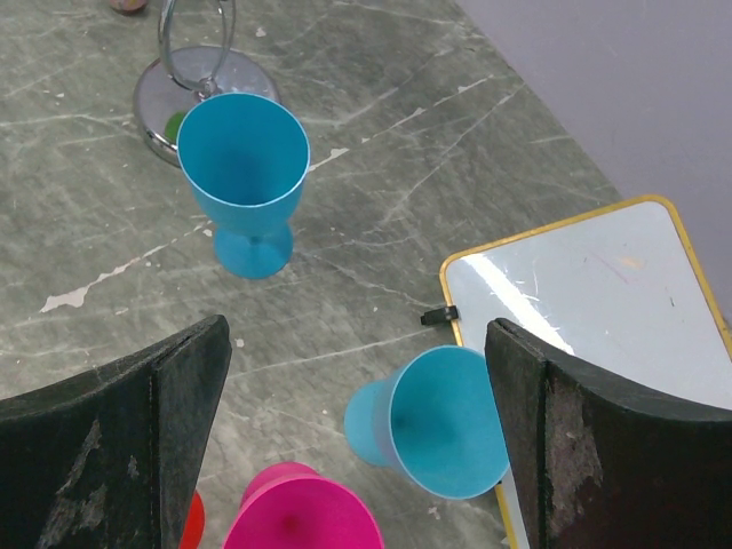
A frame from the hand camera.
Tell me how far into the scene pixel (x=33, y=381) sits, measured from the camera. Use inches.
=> Roughly 14.1 in.
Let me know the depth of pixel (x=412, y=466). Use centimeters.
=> Close to 31.0 cm.
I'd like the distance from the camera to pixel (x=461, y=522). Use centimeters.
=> Around 39.8 cm.
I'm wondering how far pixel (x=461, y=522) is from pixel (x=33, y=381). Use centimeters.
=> Estimated: 37.9 cm.
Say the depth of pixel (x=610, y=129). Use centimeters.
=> 53.7 cm, roughly.
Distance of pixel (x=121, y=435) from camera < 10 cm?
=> Yes.
